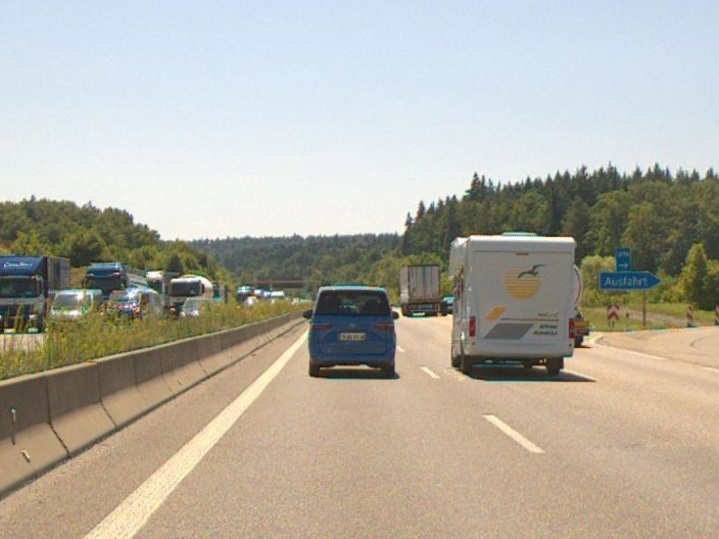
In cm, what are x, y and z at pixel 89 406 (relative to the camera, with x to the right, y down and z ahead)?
(-301, 146, 1834)

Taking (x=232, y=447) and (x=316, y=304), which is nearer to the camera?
(x=232, y=447)

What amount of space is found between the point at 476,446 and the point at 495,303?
16.7 m

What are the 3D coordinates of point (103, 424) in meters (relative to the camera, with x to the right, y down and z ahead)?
(-2.91, 1.68, 18.76)

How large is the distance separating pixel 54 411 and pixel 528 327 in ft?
63.7

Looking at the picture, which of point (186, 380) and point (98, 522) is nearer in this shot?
point (98, 522)

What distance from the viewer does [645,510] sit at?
1236 centimetres

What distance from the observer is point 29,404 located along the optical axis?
1497 cm

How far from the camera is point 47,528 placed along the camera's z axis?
443 inches

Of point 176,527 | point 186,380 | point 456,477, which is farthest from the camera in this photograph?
point 186,380

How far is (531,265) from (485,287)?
1075mm

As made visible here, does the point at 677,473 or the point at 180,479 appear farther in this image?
the point at 677,473

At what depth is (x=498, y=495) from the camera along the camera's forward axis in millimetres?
13328

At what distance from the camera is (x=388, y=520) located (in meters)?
11.7

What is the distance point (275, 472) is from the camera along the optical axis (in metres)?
15.0

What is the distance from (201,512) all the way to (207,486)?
1.80m

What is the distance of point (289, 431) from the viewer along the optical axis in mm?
20012

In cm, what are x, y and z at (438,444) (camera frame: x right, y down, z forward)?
(88, 185, 1821)

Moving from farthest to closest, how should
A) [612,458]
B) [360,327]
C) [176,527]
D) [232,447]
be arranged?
[360,327], [232,447], [612,458], [176,527]

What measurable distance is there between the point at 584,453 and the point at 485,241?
17458mm

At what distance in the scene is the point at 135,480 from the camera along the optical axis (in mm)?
14329

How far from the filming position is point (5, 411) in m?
13.9

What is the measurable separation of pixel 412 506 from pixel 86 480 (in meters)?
3.27
